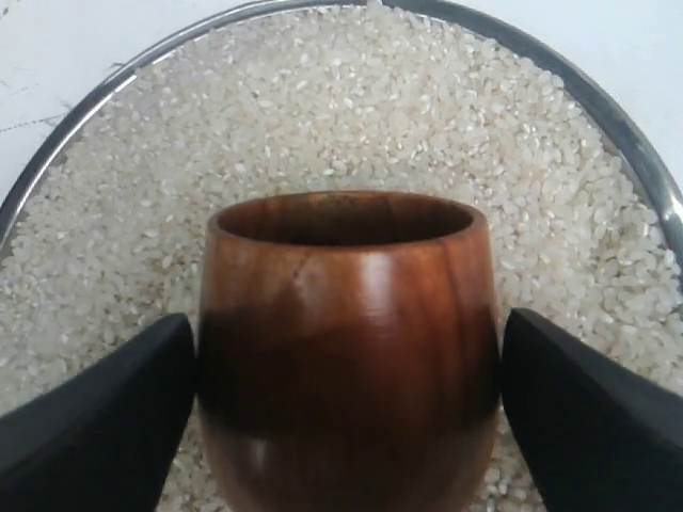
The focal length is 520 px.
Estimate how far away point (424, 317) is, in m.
0.094
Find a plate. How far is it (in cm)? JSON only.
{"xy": [64, 128], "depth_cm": 20.2}
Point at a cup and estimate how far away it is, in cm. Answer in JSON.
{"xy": [347, 321], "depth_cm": 9.1}
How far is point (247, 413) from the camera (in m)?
0.098
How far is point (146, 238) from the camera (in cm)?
17.4
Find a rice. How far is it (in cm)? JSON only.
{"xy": [352, 107], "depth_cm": 17.3}
